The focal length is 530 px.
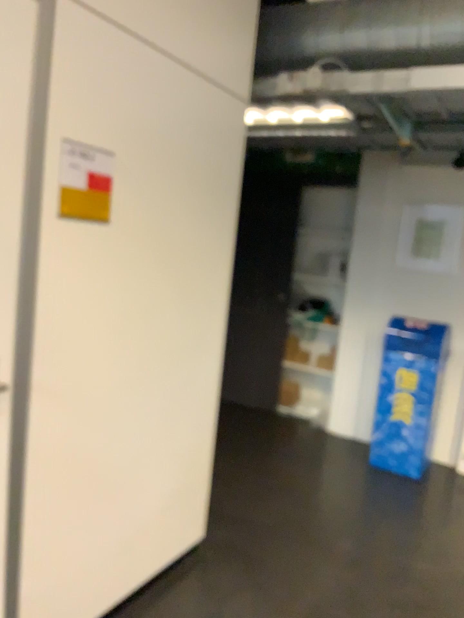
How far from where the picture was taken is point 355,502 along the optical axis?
3.19 metres

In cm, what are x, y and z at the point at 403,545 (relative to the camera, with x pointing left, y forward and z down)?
(-89, 277, 125)

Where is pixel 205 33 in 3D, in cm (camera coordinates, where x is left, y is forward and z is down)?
(10, 200, -103)

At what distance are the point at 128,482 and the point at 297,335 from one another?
2995mm

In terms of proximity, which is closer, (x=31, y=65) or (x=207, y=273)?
(x=31, y=65)

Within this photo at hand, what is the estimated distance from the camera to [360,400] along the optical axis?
4.25 metres

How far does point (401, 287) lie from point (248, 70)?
2325 mm

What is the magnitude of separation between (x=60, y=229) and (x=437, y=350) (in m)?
2.81

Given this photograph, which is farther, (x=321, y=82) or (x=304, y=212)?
(x=304, y=212)

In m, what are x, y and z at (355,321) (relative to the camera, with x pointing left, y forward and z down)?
(-0.98, 4.27, 0.11)

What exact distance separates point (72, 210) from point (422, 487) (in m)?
2.99

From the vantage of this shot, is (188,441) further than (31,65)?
Yes

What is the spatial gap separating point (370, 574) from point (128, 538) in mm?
1199

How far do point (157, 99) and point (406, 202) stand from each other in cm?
273

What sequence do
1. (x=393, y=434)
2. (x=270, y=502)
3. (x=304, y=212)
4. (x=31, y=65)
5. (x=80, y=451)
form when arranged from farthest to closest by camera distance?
(x=304, y=212) > (x=393, y=434) > (x=270, y=502) > (x=80, y=451) > (x=31, y=65)

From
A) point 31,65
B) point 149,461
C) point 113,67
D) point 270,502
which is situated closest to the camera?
point 31,65

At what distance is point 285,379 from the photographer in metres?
4.83

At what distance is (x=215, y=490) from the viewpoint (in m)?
3.12

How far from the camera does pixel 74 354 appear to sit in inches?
64.9

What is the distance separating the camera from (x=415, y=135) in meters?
2.78

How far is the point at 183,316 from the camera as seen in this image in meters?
2.16

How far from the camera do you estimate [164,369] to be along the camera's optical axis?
82.4 inches

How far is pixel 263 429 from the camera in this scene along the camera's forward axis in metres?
4.32
